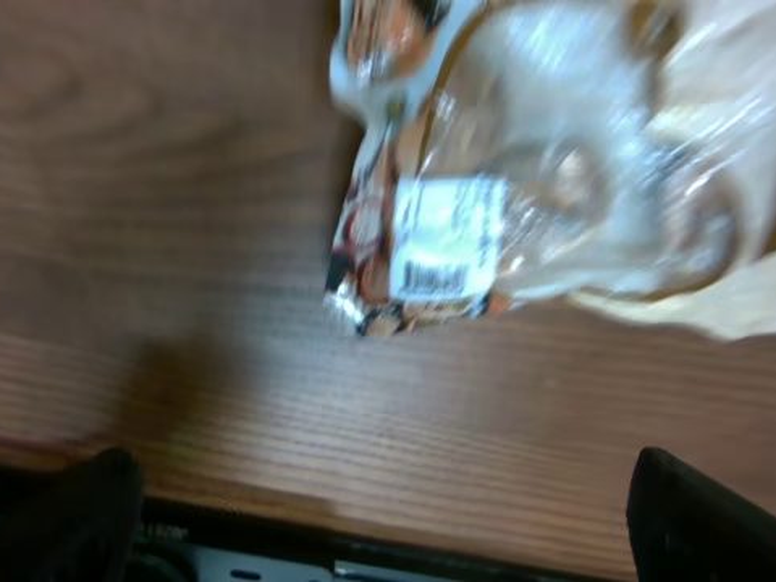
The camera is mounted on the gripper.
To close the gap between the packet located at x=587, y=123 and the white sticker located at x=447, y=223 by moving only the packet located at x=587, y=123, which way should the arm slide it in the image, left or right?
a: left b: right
a
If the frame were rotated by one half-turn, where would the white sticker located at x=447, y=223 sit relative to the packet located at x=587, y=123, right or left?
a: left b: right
b
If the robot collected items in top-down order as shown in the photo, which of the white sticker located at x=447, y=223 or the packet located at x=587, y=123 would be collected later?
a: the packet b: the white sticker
b
